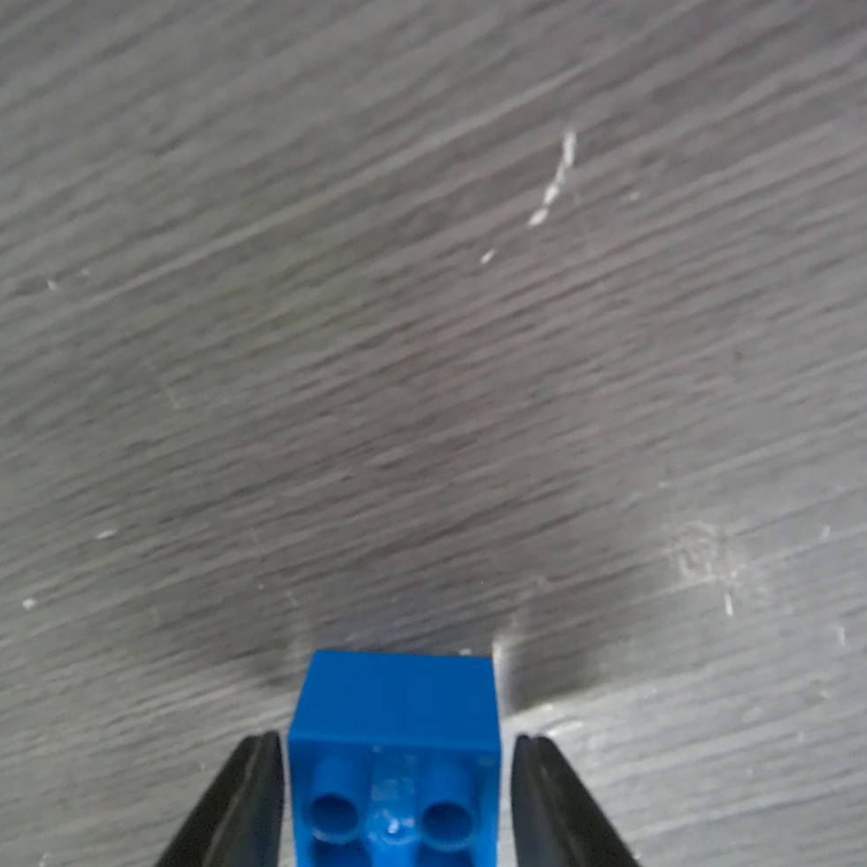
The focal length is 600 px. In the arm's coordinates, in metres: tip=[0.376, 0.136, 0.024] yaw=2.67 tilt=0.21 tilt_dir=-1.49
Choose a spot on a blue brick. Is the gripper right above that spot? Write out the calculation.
Blue brick: pixel (397, 817)
Going straight down, the gripper lands at: (419, 763)
Offset right in the image ≈ -0.002 m
Offset up in the image ≈ -0.001 m
Image right, in the arm's axes = (cos(yaw), sin(yaw)) = (cos(2.67), sin(2.67)) = (-0.891, 0.454)
Image up, in the arm's axes = (-sin(yaw), cos(yaw)) = (-0.454, -0.891)
Move = offset right × image right + offset up × image up = -0.002 × (-0.891, 0.454) + (-0.001) × (-0.454, -0.891) = (0.002, 0.000) m
Goal = tip + move = (0.376, 0.136) + (0.002, 0.000) = (0.378, 0.136) m
Distance to move = √(0.002² + 0.000²) = 0.002 m
Lined up (within 0.02 m)? 0.002 < 0.02, so yes
